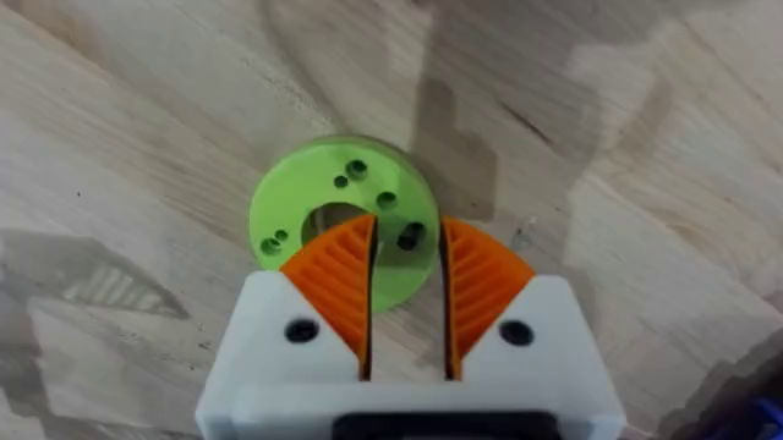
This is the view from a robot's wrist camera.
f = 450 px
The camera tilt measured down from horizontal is 64 deg.
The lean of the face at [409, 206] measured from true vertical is 82 deg.
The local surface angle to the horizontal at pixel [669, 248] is 0 deg.
